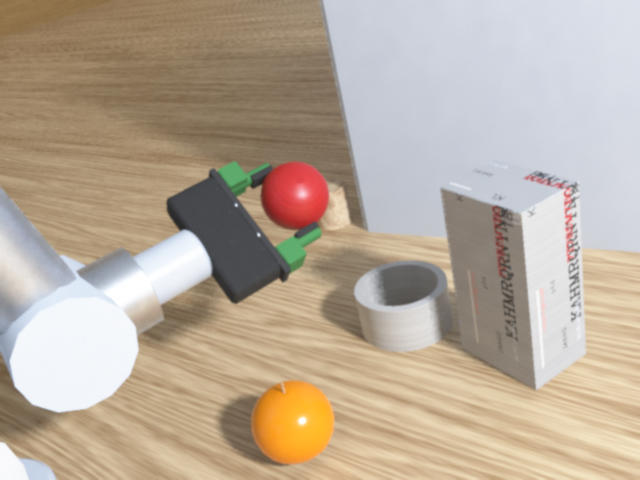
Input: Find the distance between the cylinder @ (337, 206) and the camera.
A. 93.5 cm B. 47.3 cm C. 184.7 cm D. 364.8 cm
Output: A. 93.5 cm
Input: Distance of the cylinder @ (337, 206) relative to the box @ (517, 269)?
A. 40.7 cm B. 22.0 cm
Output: A. 40.7 cm
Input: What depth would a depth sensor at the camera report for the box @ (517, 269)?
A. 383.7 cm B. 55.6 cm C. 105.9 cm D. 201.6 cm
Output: B. 55.6 cm
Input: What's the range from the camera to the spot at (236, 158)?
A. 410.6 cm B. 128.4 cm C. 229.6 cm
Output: B. 128.4 cm
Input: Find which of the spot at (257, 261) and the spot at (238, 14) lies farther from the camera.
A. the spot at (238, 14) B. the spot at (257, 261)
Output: A. the spot at (238, 14)
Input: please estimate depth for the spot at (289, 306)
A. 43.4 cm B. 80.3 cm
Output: B. 80.3 cm
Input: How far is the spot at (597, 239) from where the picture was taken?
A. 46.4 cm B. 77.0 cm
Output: B. 77.0 cm
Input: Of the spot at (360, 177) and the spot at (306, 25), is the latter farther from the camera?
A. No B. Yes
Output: B. Yes
